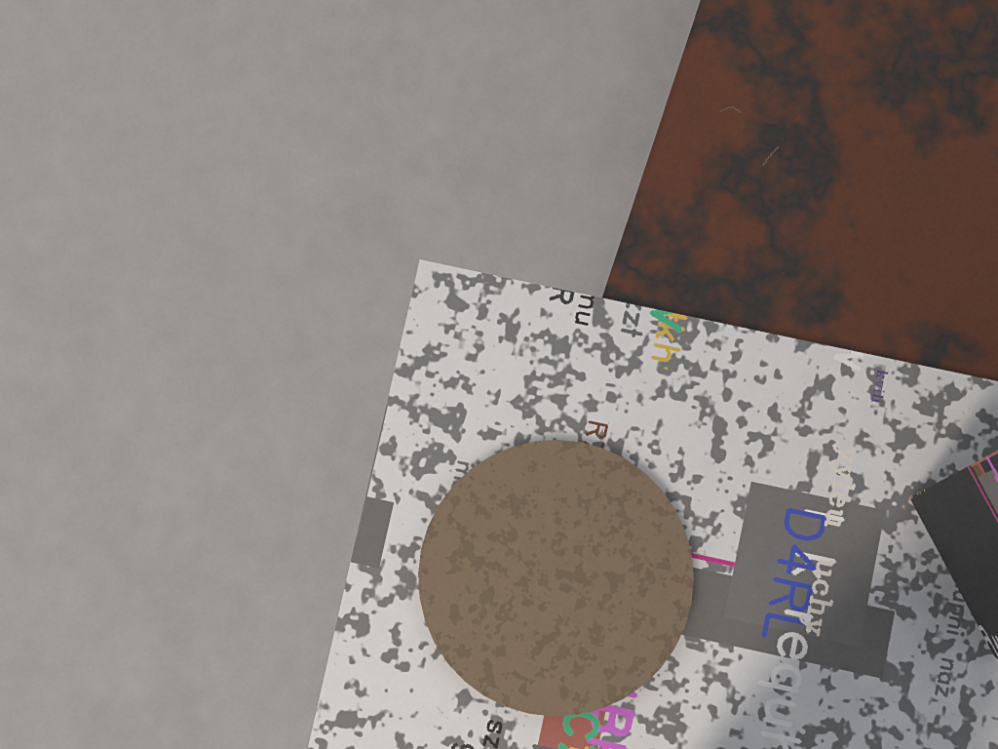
Need depth of the coaster near (x=556, y=577) from the camera. Answer in centimetres.
About 64.3 cm from the camera.
Could you tell me how far apart the coaster near (x=556, y=577) and the point at (x=950, y=245) really are, in centimetres?
Around 17.0 cm, point to point.
Which one is less deep in the scene, the point at (x=549, y=600) or the point at (x=400, y=322)?
Pretty sure it's the point at (x=549, y=600).
The point at (x=950, y=245) vs the point at (x=972, y=495): how much deeper into the scene is the first, in centimetres?
Looks like 9.3 cm.
Camera distance of the point at (x=21, y=650), in centimetres?
Approximately 133.6 cm.
